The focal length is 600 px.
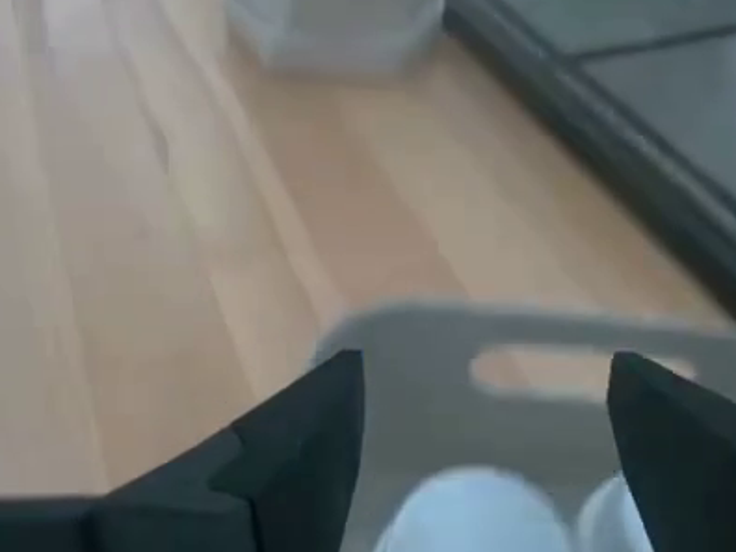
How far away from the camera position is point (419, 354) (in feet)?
0.48

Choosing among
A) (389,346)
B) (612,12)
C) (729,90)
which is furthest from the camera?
(612,12)

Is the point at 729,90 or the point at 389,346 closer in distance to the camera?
the point at 389,346

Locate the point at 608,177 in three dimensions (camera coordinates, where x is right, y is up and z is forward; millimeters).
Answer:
(121, 49, 293)

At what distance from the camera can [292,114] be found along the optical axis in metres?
0.32

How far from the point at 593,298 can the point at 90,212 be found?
21.6 centimetres

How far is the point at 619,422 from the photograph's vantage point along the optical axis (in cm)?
9.7

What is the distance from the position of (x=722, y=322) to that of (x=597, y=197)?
0.09m

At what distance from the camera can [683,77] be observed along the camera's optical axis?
2204 millimetres

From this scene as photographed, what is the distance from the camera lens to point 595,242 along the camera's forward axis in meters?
0.27

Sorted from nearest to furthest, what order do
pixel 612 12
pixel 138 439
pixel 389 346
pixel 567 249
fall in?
pixel 389 346 < pixel 138 439 < pixel 567 249 < pixel 612 12

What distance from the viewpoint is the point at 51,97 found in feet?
1.05

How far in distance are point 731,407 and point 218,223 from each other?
22.4 cm

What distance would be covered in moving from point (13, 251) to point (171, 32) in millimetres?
181

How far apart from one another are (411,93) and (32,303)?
0.22m

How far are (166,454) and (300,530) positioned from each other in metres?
0.14

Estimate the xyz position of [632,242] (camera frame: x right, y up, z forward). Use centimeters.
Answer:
(12.5, 1.6, 27.2)

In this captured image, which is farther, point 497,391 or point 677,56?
point 677,56

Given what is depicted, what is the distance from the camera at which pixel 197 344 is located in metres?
0.23

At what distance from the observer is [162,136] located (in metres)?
0.30

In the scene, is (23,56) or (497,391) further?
(23,56)

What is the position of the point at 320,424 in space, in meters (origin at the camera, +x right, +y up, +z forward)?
(-0.006, -0.019, 0.078)

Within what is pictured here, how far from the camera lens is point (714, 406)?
0.08 metres
